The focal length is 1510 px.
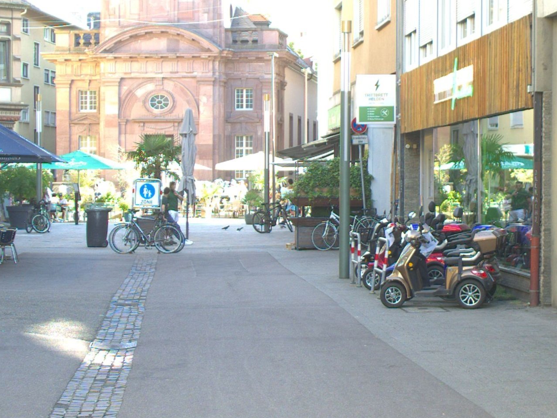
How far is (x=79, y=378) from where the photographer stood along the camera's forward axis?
13.1 metres

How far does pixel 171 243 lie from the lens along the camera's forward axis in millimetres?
36524

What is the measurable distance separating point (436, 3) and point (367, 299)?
9288mm

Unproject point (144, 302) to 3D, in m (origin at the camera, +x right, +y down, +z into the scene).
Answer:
(-1.90, 1.32, 21.34)

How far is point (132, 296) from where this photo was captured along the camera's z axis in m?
22.3

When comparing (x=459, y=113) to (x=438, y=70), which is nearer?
(x=459, y=113)

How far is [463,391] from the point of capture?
39.5 ft

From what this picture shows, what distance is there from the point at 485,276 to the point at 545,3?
3.59m

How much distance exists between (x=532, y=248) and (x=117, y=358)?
27.4ft

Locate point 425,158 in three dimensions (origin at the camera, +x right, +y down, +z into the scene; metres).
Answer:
(3.04, -1.03, 31.12)

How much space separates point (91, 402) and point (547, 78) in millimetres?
9862

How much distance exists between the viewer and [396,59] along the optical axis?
34.7 m

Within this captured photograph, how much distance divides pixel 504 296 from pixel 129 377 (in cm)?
818

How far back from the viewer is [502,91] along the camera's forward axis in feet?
72.9

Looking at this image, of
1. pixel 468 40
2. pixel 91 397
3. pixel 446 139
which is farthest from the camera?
pixel 446 139

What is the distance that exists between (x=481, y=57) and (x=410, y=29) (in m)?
8.79

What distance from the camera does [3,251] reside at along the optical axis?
32.5m

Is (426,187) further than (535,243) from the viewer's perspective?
Yes

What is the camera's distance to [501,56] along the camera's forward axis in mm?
22336

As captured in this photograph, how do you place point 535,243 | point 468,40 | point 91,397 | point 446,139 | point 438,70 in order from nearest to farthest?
1. point 91,397
2. point 535,243
3. point 468,40
4. point 438,70
5. point 446,139

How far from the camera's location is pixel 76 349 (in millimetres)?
15642

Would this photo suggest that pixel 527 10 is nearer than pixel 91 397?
No

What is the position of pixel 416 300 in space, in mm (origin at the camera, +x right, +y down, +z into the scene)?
(1823, 1201, 19904)
